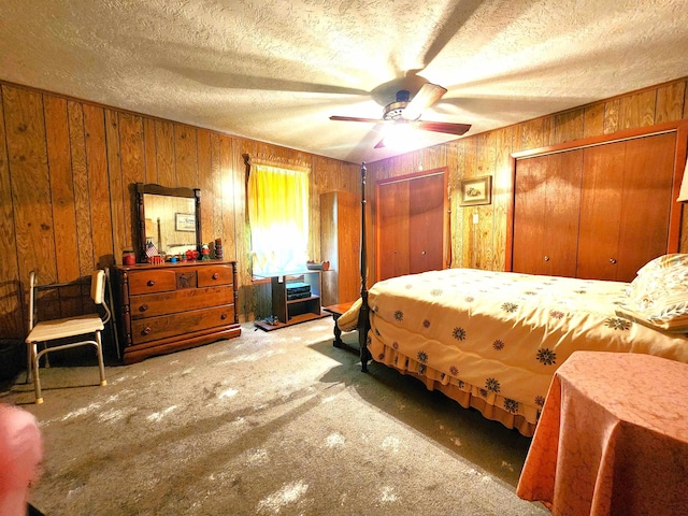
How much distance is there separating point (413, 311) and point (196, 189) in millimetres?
2799

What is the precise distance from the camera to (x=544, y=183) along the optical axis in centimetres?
324

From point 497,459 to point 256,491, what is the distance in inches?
47.3

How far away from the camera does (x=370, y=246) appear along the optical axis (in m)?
5.11

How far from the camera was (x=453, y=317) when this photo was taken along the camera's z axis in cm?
187

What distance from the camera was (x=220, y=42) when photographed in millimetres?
1916

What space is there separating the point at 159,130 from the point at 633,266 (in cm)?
495

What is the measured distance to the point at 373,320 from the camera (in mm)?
2418

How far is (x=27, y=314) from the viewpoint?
259cm

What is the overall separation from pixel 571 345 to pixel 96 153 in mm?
4033

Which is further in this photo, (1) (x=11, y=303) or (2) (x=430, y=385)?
(1) (x=11, y=303)

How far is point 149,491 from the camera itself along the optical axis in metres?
1.33

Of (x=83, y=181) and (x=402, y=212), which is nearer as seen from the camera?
(x=83, y=181)

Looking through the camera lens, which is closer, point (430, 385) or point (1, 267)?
point (430, 385)

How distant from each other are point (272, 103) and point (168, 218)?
1.70m

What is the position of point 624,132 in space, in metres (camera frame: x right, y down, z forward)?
(2.61, -1.17, 2.72)

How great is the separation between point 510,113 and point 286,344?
3.42m

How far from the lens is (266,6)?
5.36 ft

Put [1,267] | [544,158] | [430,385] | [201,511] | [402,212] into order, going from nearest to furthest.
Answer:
[201,511]
[430,385]
[1,267]
[544,158]
[402,212]

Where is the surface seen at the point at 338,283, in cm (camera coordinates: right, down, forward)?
(-9, 38, 436)

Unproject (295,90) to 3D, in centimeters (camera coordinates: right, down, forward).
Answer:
(-43, -147, 255)

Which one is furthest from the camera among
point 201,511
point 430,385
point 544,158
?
point 544,158

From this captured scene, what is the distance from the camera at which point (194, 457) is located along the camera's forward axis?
1.53 m
